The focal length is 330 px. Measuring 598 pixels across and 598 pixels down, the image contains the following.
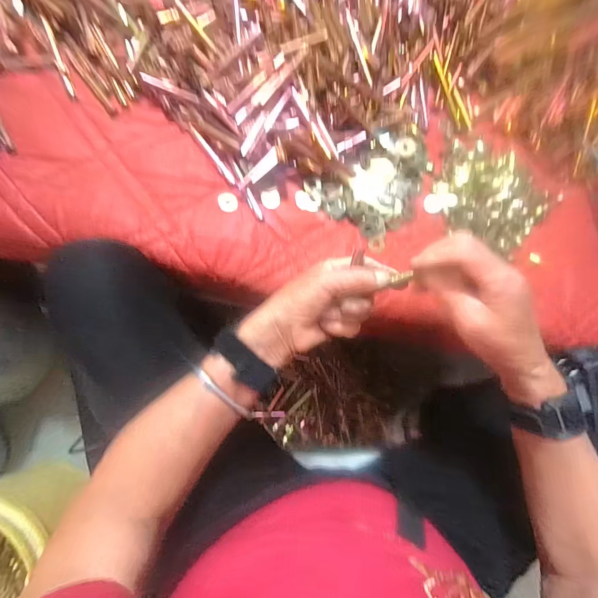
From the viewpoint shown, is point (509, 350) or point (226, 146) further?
point (226, 146)

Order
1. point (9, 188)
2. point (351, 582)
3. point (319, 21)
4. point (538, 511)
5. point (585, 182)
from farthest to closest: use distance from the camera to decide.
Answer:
point (585, 182), point (319, 21), point (9, 188), point (538, 511), point (351, 582)

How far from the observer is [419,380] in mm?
743

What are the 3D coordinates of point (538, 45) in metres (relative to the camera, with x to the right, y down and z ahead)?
(0.336, -0.355, 0.469)

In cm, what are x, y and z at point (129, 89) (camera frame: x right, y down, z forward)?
(-20.3, -25.1, 40.1)

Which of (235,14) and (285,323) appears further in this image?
(235,14)

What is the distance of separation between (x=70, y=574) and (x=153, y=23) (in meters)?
0.527

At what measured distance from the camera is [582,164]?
18.80 inches

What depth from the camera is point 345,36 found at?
41.1 cm

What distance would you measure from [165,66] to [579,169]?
0.572 meters

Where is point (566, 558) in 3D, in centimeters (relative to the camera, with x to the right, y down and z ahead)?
(22.2, 21.6, 27.8)

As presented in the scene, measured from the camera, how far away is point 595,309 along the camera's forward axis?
1.444 feet

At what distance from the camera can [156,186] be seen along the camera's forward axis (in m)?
0.384

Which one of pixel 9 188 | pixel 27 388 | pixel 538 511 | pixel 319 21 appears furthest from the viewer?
pixel 27 388

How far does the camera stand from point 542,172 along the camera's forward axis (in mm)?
476

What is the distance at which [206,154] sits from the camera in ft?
1.318

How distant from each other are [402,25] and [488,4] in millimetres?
133

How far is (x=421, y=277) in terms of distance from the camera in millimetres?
299

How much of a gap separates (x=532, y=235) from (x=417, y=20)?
32.0cm

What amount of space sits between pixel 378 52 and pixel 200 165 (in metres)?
0.260

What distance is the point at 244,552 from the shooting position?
249mm

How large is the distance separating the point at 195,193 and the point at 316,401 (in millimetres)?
462

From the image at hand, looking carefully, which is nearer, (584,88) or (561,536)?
(561,536)
